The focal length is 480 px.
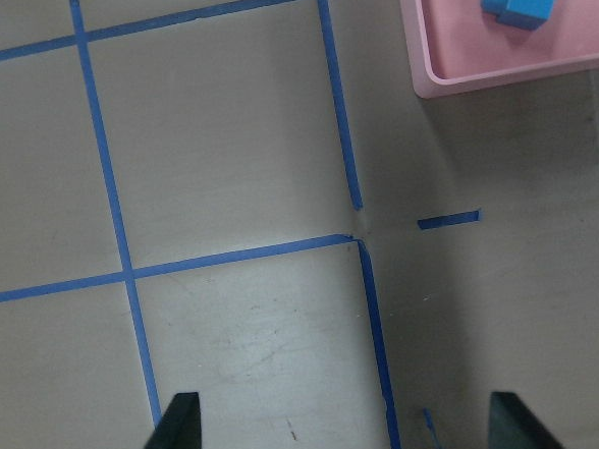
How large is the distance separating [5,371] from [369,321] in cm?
39.2

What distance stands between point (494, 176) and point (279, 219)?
214 mm

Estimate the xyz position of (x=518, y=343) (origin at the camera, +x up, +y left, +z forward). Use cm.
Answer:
(-12.1, -22.1, 47.3)

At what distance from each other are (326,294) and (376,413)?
137 mm

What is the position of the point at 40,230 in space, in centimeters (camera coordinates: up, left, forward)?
(-0.6, 26.6, 49.8)

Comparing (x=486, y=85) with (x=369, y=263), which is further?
(x=369, y=263)

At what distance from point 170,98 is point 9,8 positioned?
0.583 ft

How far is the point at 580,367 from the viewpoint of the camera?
1.545 feet

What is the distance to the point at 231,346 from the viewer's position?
0.496 m

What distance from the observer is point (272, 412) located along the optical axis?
500 mm

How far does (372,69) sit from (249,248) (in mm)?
212

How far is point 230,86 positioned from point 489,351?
14.58 inches

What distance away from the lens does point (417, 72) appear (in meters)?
0.415

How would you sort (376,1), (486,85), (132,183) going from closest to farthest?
(486,85), (376,1), (132,183)

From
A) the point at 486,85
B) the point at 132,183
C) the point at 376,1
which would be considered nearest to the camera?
the point at 486,85

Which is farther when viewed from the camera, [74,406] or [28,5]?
[74,406]

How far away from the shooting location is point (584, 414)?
1.565 ft

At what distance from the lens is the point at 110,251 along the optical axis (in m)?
0.495

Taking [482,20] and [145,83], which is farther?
[145,83]

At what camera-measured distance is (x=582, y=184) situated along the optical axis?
0.449 metres

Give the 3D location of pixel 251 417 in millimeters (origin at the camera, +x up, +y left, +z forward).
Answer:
(-204, 51, 502)

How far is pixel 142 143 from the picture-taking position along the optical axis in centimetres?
48.0

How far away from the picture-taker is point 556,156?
1.470 ft
